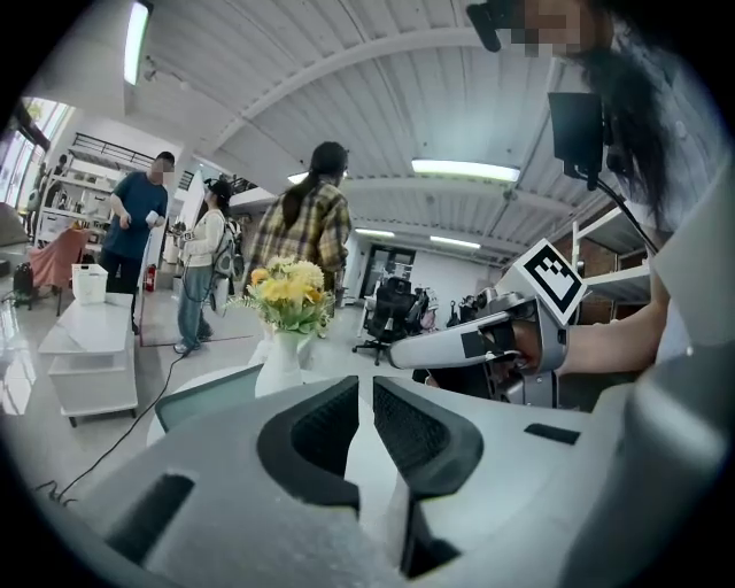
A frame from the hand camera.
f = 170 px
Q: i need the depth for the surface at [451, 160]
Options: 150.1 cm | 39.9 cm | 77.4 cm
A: 150.1 cm
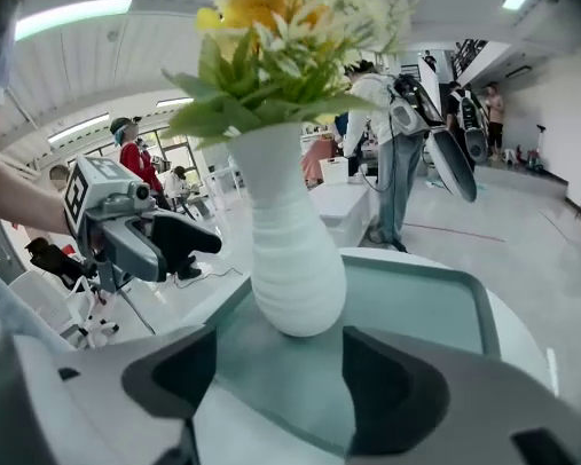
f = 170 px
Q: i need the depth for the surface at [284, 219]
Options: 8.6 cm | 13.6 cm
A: 13.6 cm
